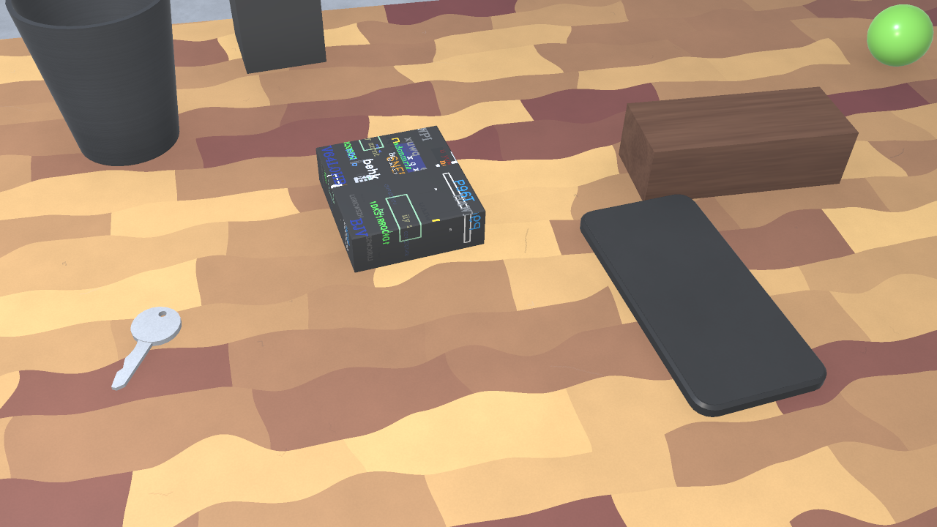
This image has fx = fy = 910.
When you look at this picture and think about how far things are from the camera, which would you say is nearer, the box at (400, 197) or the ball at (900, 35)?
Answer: The box.
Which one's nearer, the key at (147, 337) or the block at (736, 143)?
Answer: The key.
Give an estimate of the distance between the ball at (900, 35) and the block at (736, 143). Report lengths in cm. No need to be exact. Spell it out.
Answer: Twenty centimetres.
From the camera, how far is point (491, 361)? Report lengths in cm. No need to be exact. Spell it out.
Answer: Forty-four centimetres.
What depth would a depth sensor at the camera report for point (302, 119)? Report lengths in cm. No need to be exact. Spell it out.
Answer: Fifty-nine centimetres.
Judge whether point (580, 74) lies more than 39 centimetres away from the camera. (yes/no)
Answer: Yes.
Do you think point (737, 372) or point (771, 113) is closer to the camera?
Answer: Point (737, 372).
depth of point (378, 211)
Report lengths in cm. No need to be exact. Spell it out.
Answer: Forty-nine centimetres.
